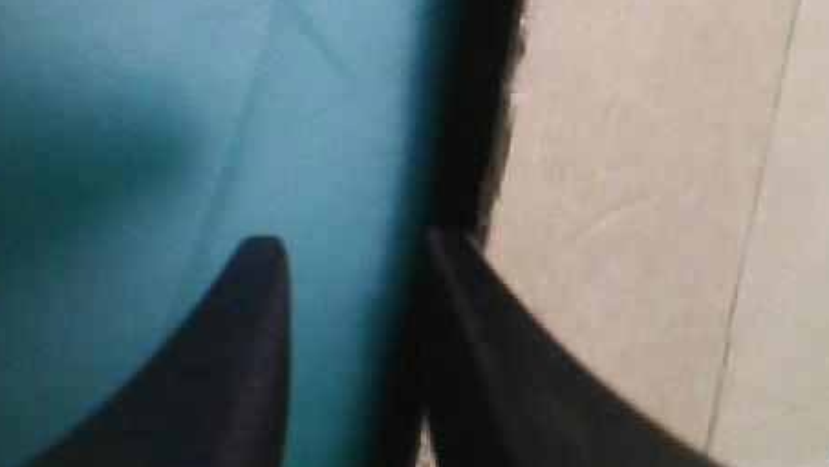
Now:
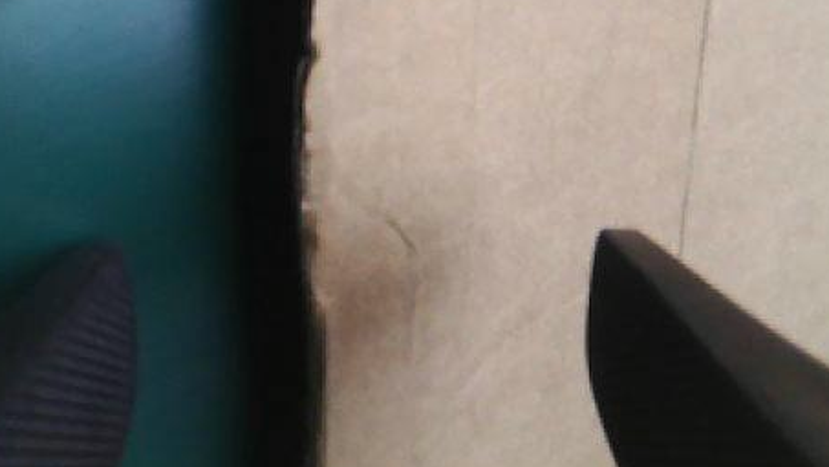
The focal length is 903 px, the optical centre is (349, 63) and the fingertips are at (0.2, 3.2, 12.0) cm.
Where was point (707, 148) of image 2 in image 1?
[783, 129]
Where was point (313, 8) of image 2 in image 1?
out of view
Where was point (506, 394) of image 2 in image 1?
[617, 253]
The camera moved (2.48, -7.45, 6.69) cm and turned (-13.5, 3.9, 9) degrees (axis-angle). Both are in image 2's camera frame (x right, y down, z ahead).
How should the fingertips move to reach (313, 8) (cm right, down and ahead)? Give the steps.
In image 1: out of view, so can't triangulate
Depth ~ 11.2 cm
Right of the camera = (x - centre x) * depth / focal length = (313 - 349) * 11.2 / 903 = -0.4 cm
Down from the camera = (y - centre y) * depth / focal length = (8 - 63) * 11.2 / 903 = -0.7 cm
From the fingertips = (right, down, depth) - fingertips = (-0.4, -0.7, 11.2) - (0.2, 3.2, 12.0) = (-0.6, -3.9, -0.8) cm
Between the fingers? no
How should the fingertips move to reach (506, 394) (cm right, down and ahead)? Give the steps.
In image 1: (617, 253)
Lens distortion: small
With the camera's turn undone = (617, 253) rotated by (13.5, -3.9, -9) degrees = (557, -1)
Disparity in y = -1 - 394 = -395 px
Pixels from centre = -1 - 63 = -64 px
Depth = (focal length * move down - pixels from centre * move ahead) / disparity = (903 * (-7.45) - (-64) * 6.69) / (-395) = (-6727.35 - (-428.16)) / (-395) = -6299.19 / (-395) = 15.9 cm
Right of the camera = (x - centre x) * depth / focal length = (506 - 349) * 15.9 / 903 = 2.8 cm
Down from the camera = (y - centre y) * depth / focal length = (394 - 63) * 15.9 / 903 = 5.8 cm
From the fingertips = (right, down, depth) - fingertips = (2.8, 5.8, 15.9) - (0.2, 3.2, 12.0) = (2.6, 2.6, 3.9) cm
Between the fingers? no
